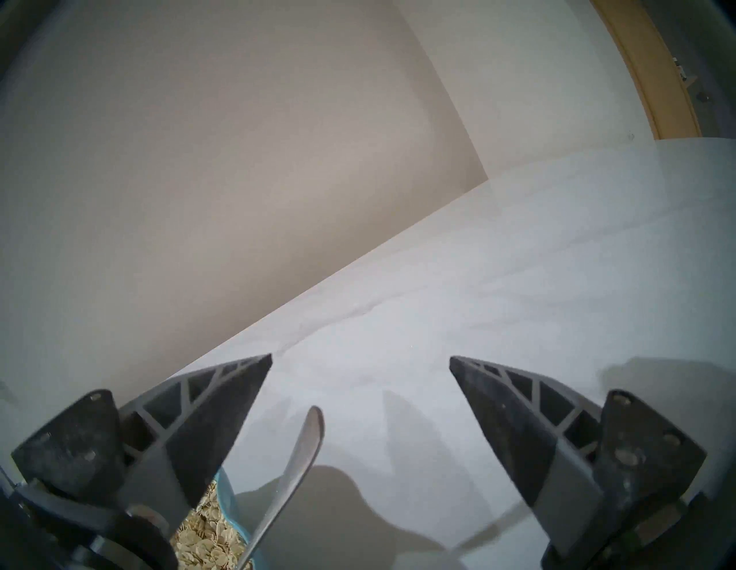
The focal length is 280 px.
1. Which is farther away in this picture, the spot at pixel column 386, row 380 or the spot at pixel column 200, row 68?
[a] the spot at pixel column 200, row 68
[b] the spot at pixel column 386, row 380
a
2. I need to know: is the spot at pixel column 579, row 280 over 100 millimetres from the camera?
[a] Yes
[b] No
a
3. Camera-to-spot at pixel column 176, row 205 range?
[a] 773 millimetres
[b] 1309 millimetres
a
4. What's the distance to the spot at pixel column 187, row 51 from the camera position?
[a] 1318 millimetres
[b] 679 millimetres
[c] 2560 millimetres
b
